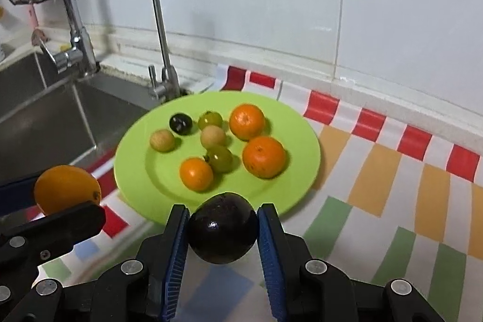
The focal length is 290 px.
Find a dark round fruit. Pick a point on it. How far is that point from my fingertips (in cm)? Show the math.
Where the fingertips would meet: pixel (225, 214), depth ≈ 12.9 cm
Dark round fruit: pixel (222, 227), depth ≈ 10.5 cm
Forward = object depth - fingertip depth = 10.5 - 12.9 = -2.4 cm
Right of the fingertips ≈ -0.1 cm
Down from the fingertips ≈ -0.2 cm
Straight-line distance = √(forward² + right² + down²) = √((-2.4)² + (-0.1)² + (-0.2)²) = 2.4 cm
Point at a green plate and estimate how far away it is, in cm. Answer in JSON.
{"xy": [294, 183], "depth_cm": 26.1}
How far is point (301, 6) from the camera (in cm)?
33.6
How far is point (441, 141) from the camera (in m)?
0.285
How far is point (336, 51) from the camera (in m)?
0.343
